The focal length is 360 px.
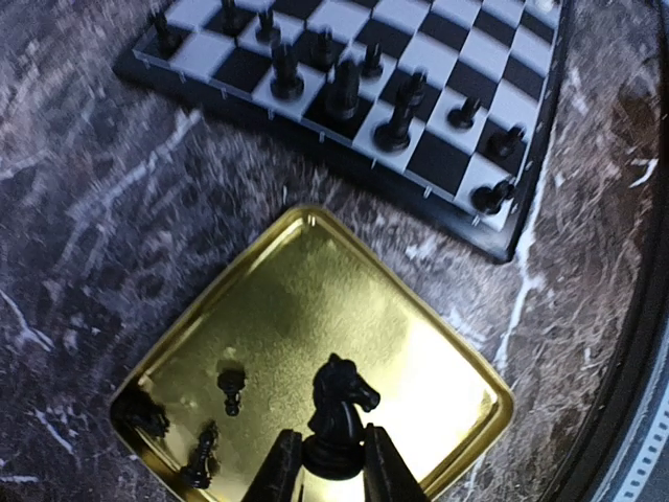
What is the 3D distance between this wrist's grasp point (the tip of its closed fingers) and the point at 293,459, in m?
0.024

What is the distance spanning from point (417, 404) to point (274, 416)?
0.080m

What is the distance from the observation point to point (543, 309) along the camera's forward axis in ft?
0.644

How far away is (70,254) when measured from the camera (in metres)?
0.188

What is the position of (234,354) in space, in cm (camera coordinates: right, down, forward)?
(-4.9, 5.5, 18.5)

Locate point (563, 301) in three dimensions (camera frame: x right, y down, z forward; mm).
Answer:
(156, 32, 198)

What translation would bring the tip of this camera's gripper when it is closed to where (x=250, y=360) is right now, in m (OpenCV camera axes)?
(-0.043, 0.004, 0.093)

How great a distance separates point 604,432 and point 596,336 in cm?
7.9

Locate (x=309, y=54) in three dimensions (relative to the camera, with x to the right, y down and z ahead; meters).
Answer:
(-0.009, -0.117, 0.191)

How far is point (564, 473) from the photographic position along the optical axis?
0.598 ft

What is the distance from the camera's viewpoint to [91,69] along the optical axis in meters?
0.204

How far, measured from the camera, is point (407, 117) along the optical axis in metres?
0.174

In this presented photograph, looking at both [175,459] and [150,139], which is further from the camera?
[150,139]

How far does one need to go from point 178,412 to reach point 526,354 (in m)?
0.211

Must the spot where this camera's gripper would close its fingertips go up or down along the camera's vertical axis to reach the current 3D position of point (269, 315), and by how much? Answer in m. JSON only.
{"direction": "up", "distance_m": 0.020}

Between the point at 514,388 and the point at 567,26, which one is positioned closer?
the point at 514,388

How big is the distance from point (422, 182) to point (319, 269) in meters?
0.073

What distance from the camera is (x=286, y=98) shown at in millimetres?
187

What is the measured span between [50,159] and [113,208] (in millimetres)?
73

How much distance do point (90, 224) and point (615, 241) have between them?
0.361 meters

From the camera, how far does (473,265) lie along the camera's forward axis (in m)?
0.198

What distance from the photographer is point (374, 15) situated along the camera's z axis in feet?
0.649

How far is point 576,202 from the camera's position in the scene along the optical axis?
206 mm

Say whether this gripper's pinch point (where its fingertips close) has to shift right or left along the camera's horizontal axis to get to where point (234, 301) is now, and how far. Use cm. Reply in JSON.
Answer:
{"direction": "left", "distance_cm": 5.1}
